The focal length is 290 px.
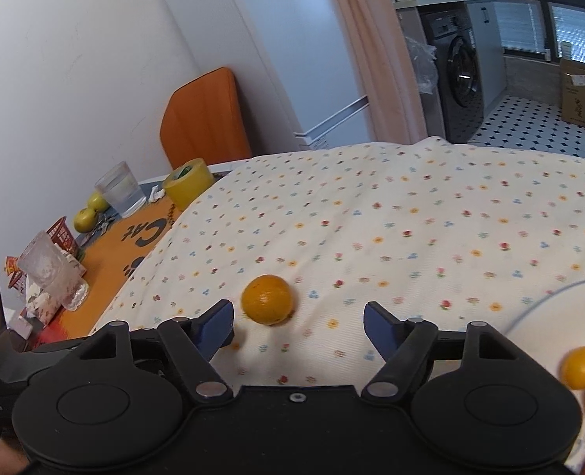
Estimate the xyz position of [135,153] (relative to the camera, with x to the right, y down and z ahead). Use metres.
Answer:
(-0.657, -0.350, 1.061)

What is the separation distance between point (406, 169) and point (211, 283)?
236 millimetres

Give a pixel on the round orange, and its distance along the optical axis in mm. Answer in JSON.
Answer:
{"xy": [267, 299], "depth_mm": 204}

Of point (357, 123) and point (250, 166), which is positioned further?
point (357, 123)

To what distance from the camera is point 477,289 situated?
0.171 m

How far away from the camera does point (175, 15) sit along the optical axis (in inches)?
33.98

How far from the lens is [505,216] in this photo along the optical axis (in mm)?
202

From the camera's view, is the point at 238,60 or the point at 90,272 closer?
the point at 90,272

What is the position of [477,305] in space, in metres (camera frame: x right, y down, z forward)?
(0.123, 0.046, 0.162)

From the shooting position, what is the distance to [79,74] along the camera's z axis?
788 mm

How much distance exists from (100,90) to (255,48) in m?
0.679

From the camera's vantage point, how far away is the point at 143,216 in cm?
51.0

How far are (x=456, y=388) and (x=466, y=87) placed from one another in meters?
1.812

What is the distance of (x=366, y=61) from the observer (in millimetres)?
870

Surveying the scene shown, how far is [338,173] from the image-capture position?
345 mm

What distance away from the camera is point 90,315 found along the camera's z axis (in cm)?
33.6

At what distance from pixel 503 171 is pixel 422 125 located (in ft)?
3.193

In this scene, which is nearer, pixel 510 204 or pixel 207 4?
pixel 510 204
